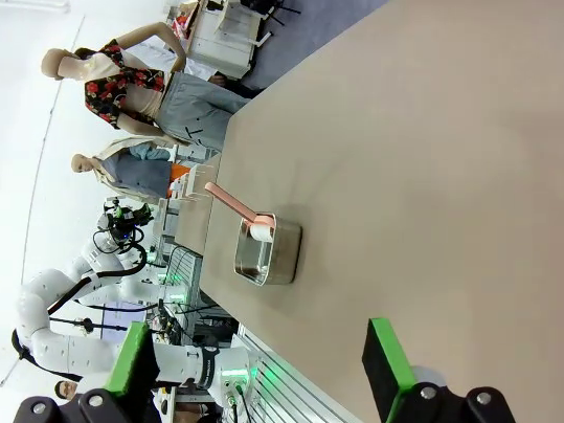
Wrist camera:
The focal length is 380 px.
Kindly provide the distance between the table at pixel <431, 163> and the surface at <195, 112>. No need to be exact. Answer: roughly 141 cm
Checking: how far is the table at pixel <431, 163> from my camera right now? No need to be exact. Answer: The camera is 40 cm from the table at pixel <431, 163>.
For this image, determine the depth of the surface at <353, 142>. No need to be exact. Answer: The surface at <353, 142> sits about 56 cm away.
As seen in the photo, which lies farther from the camera: the surface at <376, 242> or the surface at <195, 112>? Answer: I think the surface at <195, 112>.
How far back from the lens is the surface at <230, 299>? No need to be exact. Answer: Around 91 cm.
Camera distance of the surface at <250, 3>? No need to be exact. Answer: It's 330 cm away.
What is the distance between the camera and the surface at <202, 35>? No need to be exact. Answer: Maybe 368 cm.
